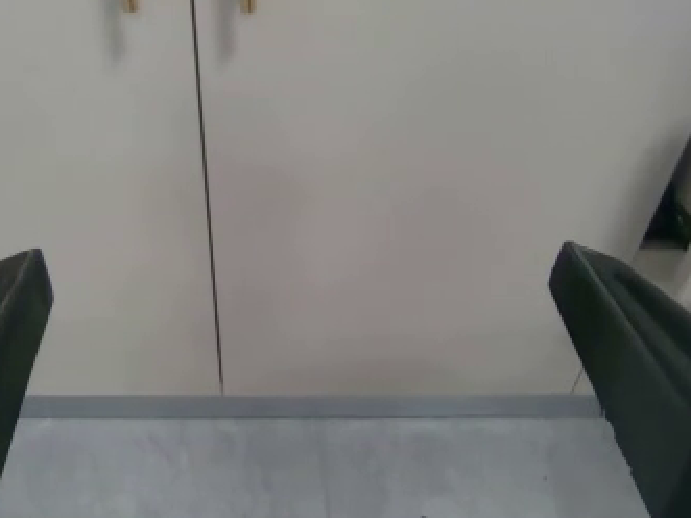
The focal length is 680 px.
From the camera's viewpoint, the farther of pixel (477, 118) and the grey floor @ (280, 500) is the grey floor @ (280, 500).
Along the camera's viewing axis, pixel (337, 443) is 842 mm out.
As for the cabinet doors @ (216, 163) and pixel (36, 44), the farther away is the cabinet doors @ (216, 163).
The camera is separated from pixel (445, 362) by 756 mm.
